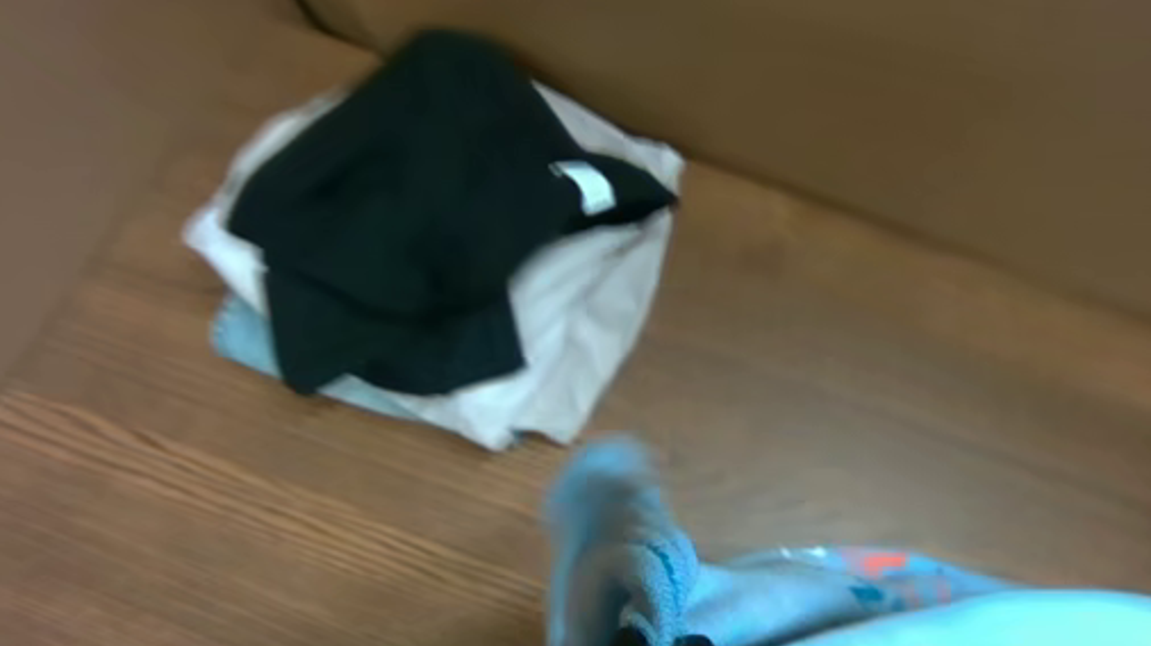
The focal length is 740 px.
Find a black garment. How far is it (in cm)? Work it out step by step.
Pixel: (399, 210)
Opposite edges: (285, 381), (542, 101)
Apparent size = sqrt((542 - 285)**2 + (381 - 101)**2) = 380 px
Physical size ~ 24.6 cm
Depth = focal length * physical size / apparent size = 740 * 24.6 / 380 = 47.9 cm
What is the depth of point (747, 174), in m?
0.63
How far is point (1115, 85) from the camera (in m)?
0.42
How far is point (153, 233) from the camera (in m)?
0.58
